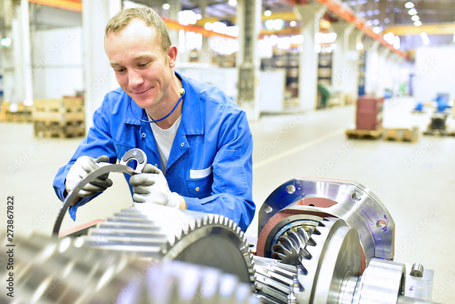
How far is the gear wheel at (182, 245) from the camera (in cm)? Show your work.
Edge pixels: (89, 229), (254, 274)
Actual span: about 37.2 cm
Span in the image = sqrt((254 - 89)^2 + (274 - 229)^2) = 171 px
Focal length: about 360 px
Depth = focal length * actual span / span in the image = 360 * 37.2 / 171 = 78.3 cm
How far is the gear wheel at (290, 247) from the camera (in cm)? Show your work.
Edge pixels: (304, 225), (288, 264)
Actual span: about 13.7 cm
Span in the image = sqrt((304 - 288)^2 + (264 - 225)^2) = 42 px
Depth = focal length * actual span / span in the image = 360 * 13.7 / 42 = 117.4 cm
